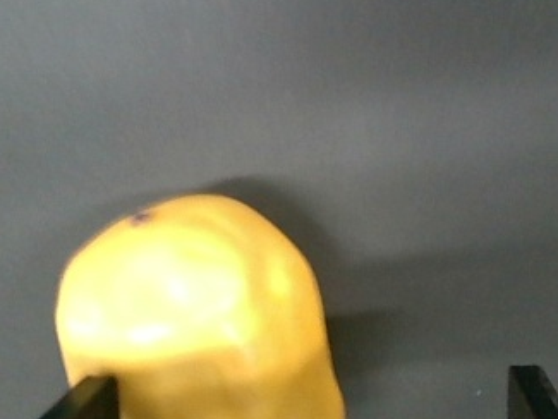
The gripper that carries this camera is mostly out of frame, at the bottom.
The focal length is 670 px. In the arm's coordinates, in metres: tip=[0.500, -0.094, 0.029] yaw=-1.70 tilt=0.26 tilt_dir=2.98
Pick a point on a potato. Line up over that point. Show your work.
Potato: pixel (205, 364)
Spot straight below the gripper: (317, 411)
Gap right in the picture: about -0.024 m
Gap up in the picture: about 0.021 m
Picture right, in the arm's axes = (cos(yaw), sin(yaw)) = (cos(-1.70), sin(-1.70)) = (-0.129, -0.992)
Picture up, in the arm's axes = (-sin(yaw), cos(yaw)) = (0.992, -0.129)
Move = gap right * picture right + gap up * picture up = -0.024 * (-0.129, -0.992) + 0.021 * (0.992, -0.129) = (0.024, 0.021) m
Goal = tip + move = (0.500, -0.094) + (0.024, 0.021) = (0.524, -0.073) m
Length of the move = sqrt(0.024^2 + 0.021^2) = 0.032 m
Lined up to begin with (within 0.02 m)? 0.032 >= 0.02, so no
